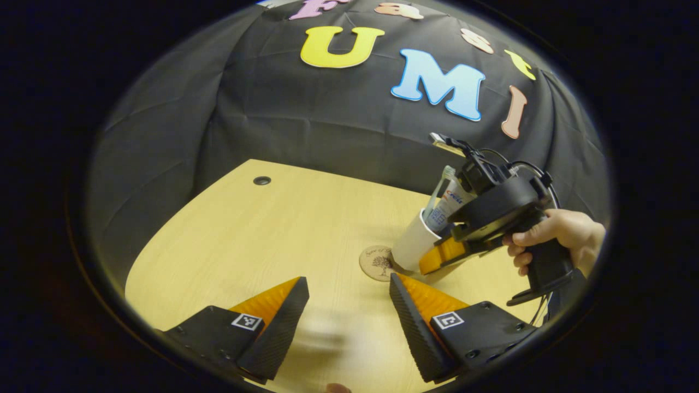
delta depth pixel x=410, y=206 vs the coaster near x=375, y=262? By about 241 mm.
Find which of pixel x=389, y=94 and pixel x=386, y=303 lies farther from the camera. Pixel x=389, y=94, it's more distant.
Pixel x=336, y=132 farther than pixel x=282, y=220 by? Pixel x=336, y=132 is farther by 299 mm.
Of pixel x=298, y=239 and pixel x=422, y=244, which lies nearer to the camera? Pixel x=422, y=244, I think.
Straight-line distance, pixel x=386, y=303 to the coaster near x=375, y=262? About 103 mm apart.
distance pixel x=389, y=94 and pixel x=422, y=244 The distance is about 659 mm.
